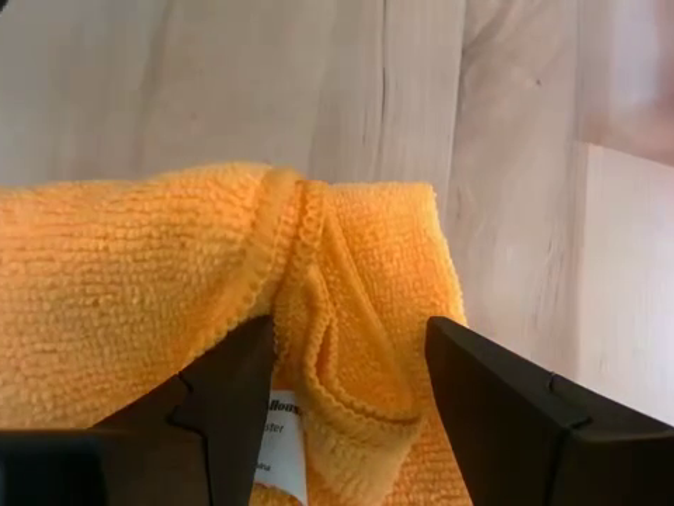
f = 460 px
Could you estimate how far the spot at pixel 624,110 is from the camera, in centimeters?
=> around 17.3 centimeters
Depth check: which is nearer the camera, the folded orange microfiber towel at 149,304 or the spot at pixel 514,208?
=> the folded orange microfiber towel at 149,304
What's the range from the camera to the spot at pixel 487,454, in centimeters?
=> around 7.9 centimeters
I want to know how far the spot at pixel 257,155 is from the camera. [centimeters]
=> around 13.3 centimeters
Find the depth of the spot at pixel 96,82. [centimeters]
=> around 12.4 centimeters
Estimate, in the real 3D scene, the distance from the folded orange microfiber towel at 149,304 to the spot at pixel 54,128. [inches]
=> around 2.5 inches
